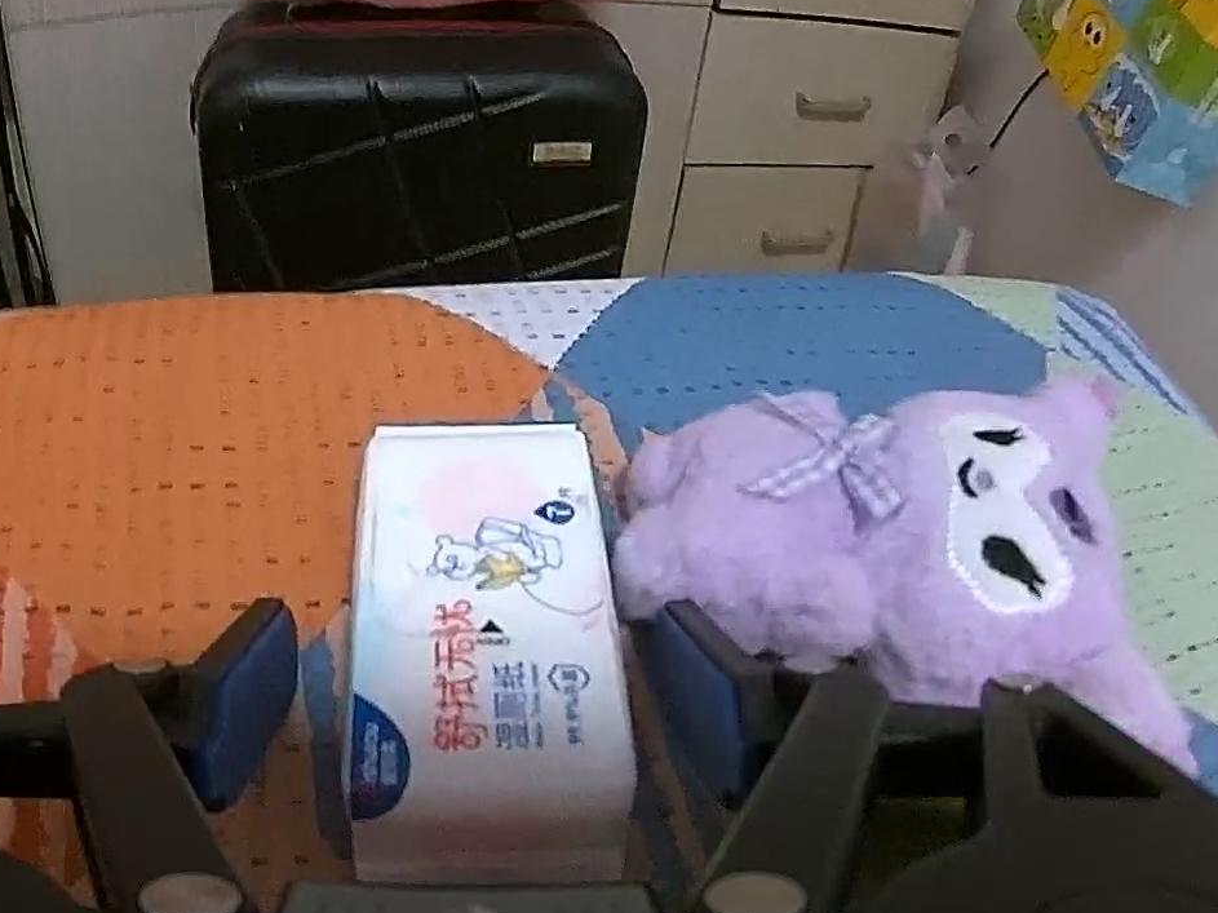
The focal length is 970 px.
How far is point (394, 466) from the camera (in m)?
0.173
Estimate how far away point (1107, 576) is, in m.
0.143
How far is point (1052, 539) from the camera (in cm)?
14.5
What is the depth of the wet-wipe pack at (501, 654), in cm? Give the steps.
Actual size ≈ 4.1 cm
Edge pixels: (350, 654), (619, 654)
Apparent size = 619 - 350 = 269 px
Depth = focal length · actual size / apparent size = 970 · 4.1 / 269 = 14.8 cm
